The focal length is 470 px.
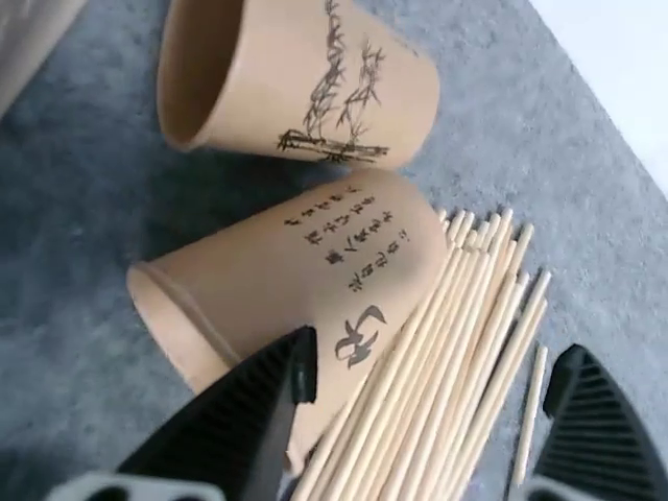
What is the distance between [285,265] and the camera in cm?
13.2

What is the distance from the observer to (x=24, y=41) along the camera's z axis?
5.63 inches

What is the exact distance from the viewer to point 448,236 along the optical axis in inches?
9.40

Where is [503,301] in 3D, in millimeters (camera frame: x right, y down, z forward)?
(83, 26, 249)

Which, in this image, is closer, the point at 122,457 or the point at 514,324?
the point at 122,457

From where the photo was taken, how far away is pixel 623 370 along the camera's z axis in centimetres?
31.8

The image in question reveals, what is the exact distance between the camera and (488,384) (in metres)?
0.243

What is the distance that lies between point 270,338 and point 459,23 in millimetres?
237

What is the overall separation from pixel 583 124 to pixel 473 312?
189mm

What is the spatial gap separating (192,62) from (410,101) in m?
0.083

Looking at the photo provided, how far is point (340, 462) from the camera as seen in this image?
188mm

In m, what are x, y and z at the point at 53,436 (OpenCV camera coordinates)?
(-0.089, 0.057, 0.144)

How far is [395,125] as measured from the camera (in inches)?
6.76

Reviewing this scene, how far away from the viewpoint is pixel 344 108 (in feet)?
0.502

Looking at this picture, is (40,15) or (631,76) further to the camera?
(631,76)

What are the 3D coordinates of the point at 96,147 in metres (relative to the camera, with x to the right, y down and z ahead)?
(-0.085, -0.035, 0.160)

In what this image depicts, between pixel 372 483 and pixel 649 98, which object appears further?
pixel 649 98

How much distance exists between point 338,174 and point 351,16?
7.5 centimetres

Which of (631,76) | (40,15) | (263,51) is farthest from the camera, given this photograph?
(631,76)

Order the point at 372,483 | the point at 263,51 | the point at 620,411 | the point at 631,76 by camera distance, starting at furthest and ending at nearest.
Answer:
the point at 631,76
the point at 372,483
the point at 263,51
the point at 620,411

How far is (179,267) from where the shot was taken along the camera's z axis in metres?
0.120

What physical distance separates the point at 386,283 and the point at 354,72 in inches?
2.68

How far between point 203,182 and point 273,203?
0.097ft
